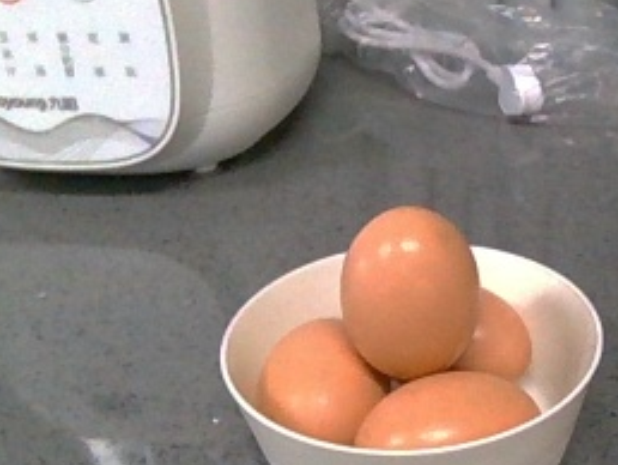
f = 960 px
the cream-white bowl at (x=417, y=459) z distance from camera: 24.8cm
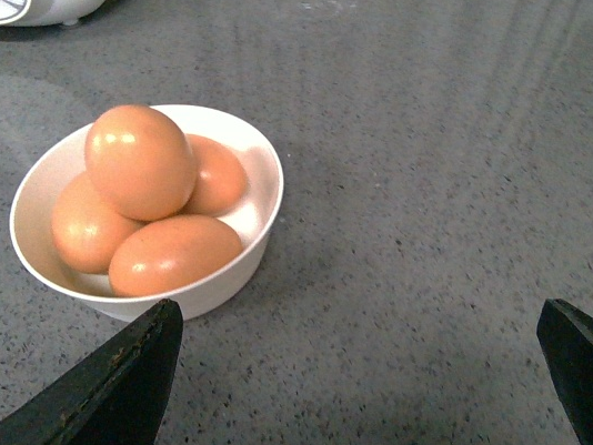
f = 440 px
the spot at (x=63, y=20) z distance from camera: 37.4cm
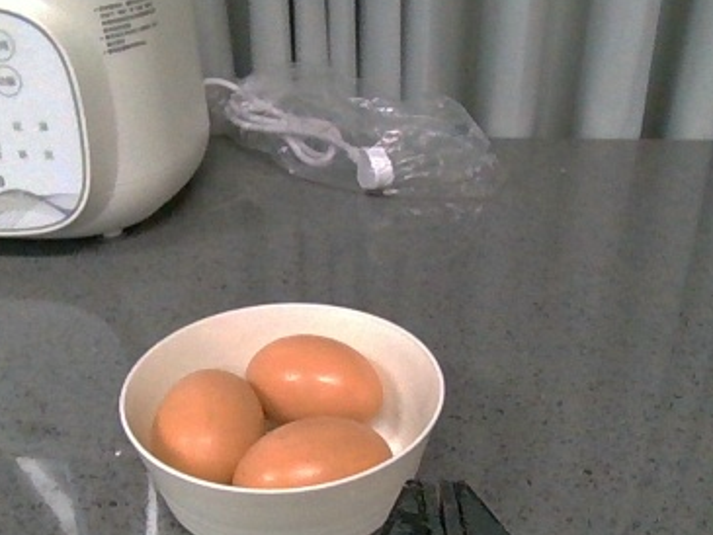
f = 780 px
the spot at (x=518, y=82) z distance from camera: 72.0cm
